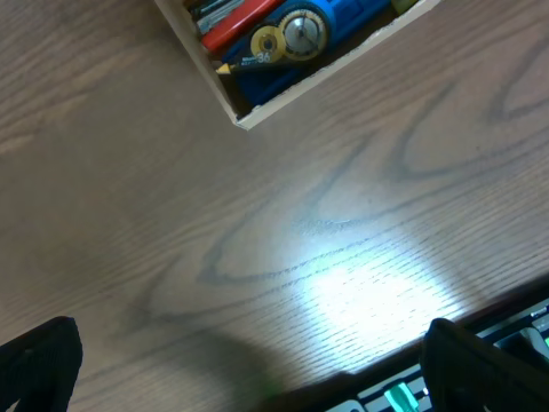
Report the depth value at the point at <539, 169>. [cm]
About 35.0 cm.
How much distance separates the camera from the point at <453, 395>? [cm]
About 8.6 cm.
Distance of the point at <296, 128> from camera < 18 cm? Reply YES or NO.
NO.
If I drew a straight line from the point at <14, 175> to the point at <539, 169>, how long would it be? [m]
About 0.512 m.
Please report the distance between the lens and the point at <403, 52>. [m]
About 0.339 m.
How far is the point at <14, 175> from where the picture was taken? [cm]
About 36.9 cm.
